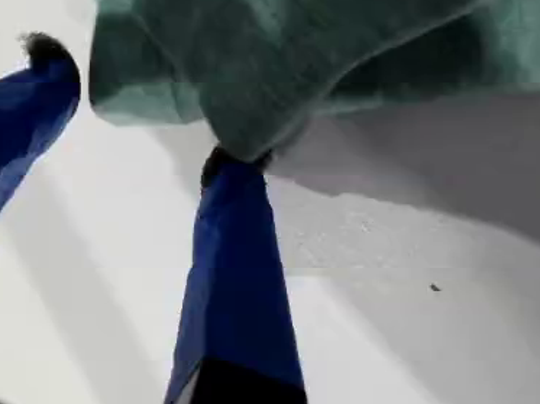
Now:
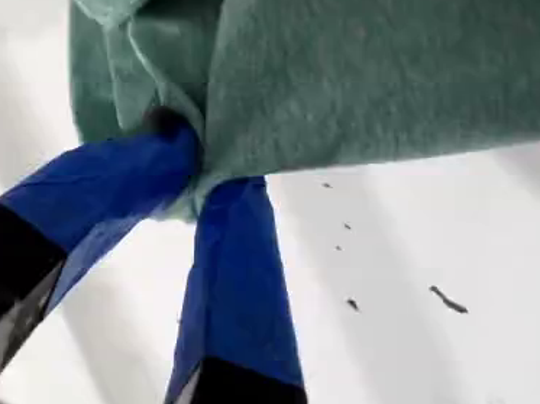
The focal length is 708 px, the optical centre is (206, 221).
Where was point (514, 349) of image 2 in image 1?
out of view
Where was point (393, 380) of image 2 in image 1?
out of view
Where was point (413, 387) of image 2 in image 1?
out of view
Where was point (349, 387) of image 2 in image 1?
out of view
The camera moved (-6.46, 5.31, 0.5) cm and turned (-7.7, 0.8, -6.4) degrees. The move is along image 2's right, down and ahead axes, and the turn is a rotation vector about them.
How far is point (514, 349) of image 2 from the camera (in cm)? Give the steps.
Same point in image 1: out of view, so can't triangulate
Estimated depth ≈ 22.4 cm
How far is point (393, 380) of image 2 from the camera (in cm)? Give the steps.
Same point in image 1: out of view, so can't triangulate
Estimated depth ≈ 26.4 cm
